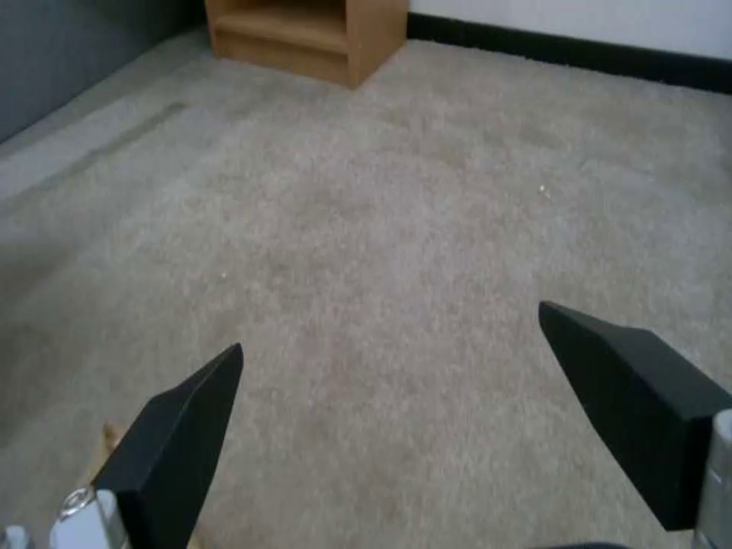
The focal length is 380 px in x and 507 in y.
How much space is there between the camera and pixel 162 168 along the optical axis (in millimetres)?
593

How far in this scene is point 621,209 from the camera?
1.716 ft

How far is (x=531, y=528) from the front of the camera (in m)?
0.278

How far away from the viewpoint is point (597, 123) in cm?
68.4

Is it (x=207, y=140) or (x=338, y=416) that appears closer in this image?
(x=338, y=416)

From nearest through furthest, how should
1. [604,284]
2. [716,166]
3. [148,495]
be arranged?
1. [148,495]
2. [604,284]
3. [716,166]

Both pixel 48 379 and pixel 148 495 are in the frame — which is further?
pixel 48 379

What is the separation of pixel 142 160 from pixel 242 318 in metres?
0.357

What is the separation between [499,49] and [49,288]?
0.931 meters

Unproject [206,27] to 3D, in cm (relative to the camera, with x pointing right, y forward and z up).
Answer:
(-45.5, 105.5, 51.5)

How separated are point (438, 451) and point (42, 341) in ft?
1.334

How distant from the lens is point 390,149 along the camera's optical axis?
0.625m

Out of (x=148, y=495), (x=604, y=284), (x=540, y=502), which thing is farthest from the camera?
(x=604, y=284)

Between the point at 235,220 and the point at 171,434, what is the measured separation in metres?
0.449

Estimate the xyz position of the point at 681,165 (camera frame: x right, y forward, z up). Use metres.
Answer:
(0.500, 0.594, 0.125)

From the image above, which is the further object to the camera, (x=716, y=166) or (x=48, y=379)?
(x=716, y=166)

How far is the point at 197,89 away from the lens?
0.784 meters

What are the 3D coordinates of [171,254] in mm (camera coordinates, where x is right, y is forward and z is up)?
(-245, 468, 15)

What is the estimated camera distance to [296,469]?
30.6cm

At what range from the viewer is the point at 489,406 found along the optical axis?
338 millimetres

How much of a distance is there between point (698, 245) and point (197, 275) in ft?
2.041

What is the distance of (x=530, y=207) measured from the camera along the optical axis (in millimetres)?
526

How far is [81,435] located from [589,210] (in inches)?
24.21
